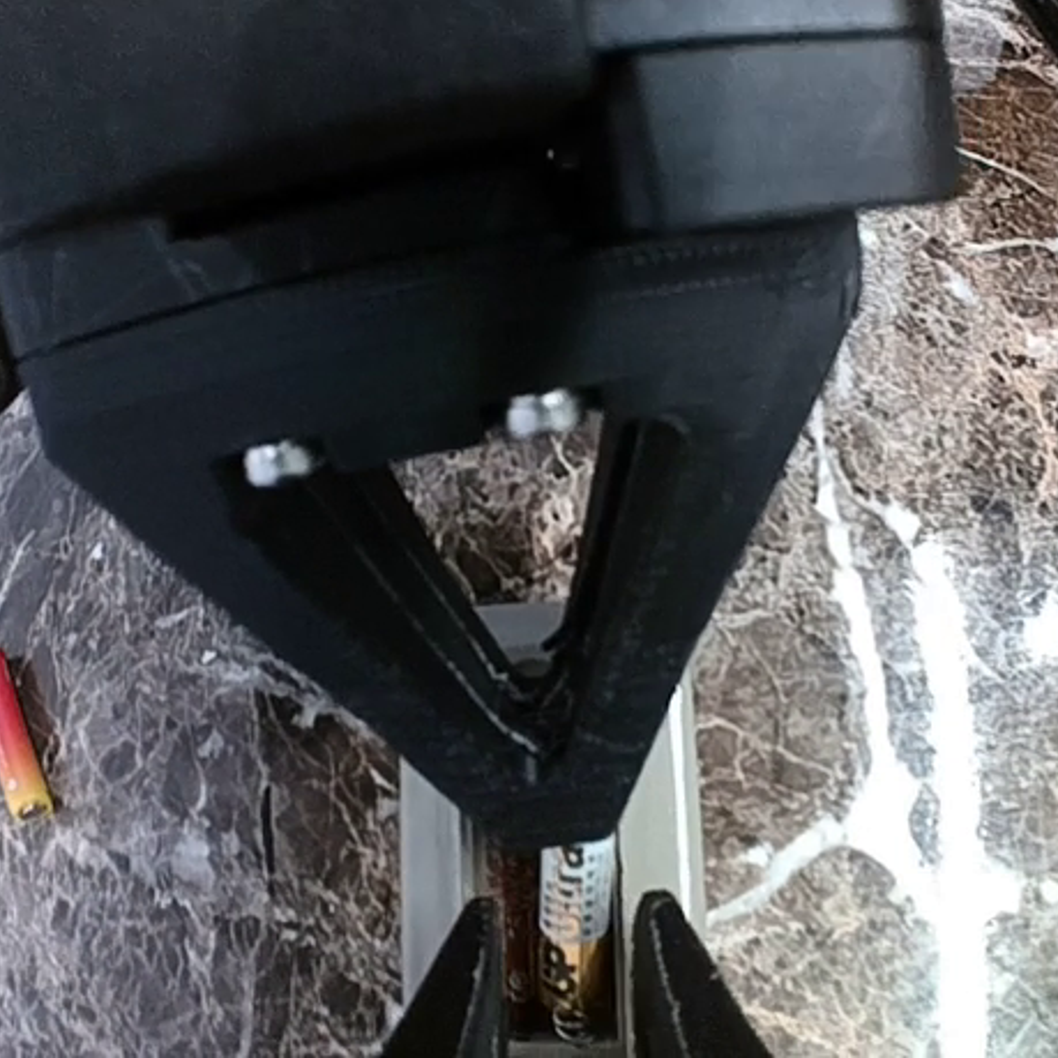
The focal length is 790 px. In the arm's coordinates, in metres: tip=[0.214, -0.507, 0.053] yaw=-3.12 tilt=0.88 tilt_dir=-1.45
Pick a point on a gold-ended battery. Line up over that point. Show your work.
Gold-ended battery: at (579, 874)
Going straight down, the gripper lands at: (578, 922)
Gap right in the picture ≈ 0.000 m
Gap up in the picture ≈ 0.008 m
Picture right, in the arm's axes = (cos(yaw), sin(yaw)) = (cos(-3.12), sin(-3.12)) = (-1.000, -0.022)
Picture up, in the arm's axes = (-sin(yaw), cos(yaw)) = (0.022, -1.000)
Move = gap right · picture right + gap up · picture up = 0.000 · (-1.000, -0.022) + 0.008 · (0.022, -1.000) = (0.000, -0.008) m
Goal = tip + move = (0.214, -0.507) + (0.000, -0.008) = (0.214, -0.515) m
Distance to move = √(0.000² + (-0.008)²) = 0.008 m
Lined up before moving (within 0.02 m)? 0.008 < 0.02, so yes
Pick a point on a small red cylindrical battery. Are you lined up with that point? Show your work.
Small red cylindrical battery: at (26, 791)
Going straight down, the gripper lands at: (578, 922)
Gap right in the picture ≈ -0.122 m
Gap up in the picture ≈ 0.015 m
Picture right, in the arm's axes = (cos(yaw), sin(yaw)) = (cos(-3.12), sin(-3.12)) = (-1.000, -0.022)
Picture up, in the arm's axes = (-sin(yaw), cos(yaw)) = (0.022, -1.000)
Move = gap right · picture right + gap up · picture up = -0.122 · (-1.000, -0.022) + 0.015 · (0.022, -1.000) = (0.122, -0.012) m
Goal = tip + move = (0.214, -0.507) + (0.122, -0.012) = (0.336, -0.519) m
Distance to move = √(0.122² + (-0.012)²) = 0.123 m
Lined up (within 0.02 m)? 0.123 ≥ 0.02, so no
